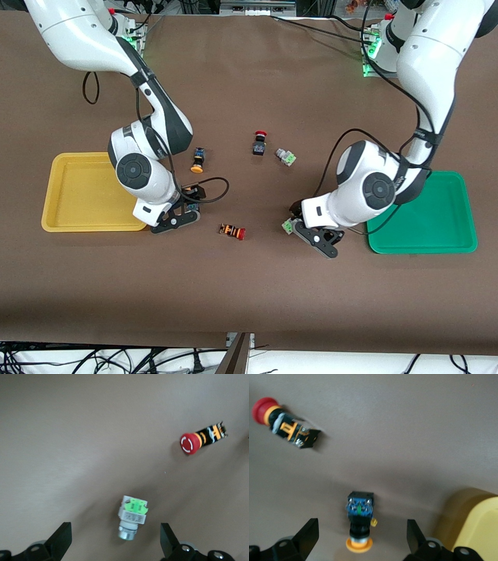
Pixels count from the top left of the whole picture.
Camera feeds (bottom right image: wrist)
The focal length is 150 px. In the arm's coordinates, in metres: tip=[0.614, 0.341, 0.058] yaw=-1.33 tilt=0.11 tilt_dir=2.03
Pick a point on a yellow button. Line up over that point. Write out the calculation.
Yellow button: pixel (360, 524)
Where the gripper would land: (368, 510)
Error right in the picture ≈ -0.012 m
Error up in the picture ≈ -0.020 m
Picture right, in the arm's axes = (cos(yaw), sin(yaw)) = (cos(-1.33), sin(-1.33)) = (0.238, -0.971)
Picture up, in the arm's axes = (-sin(yaw), cos(yaw)) = (0.971, 0.238)
Move = error right · picture right + error up · picture up = -0.012 · (0.238, -0.971) + (-0.020) · (0.971, 0.238) = (-0.022, 0.007) m
Target = tip + move = (0.614, 0.341) + (-0.022, 0.007) = (0.592, 0.348) m
Length of the move = √((-0.022)² + 0.007²) = 0.023 m
Lined up already (within 0.02 m)? 0.023 ≥ 0.02, so no
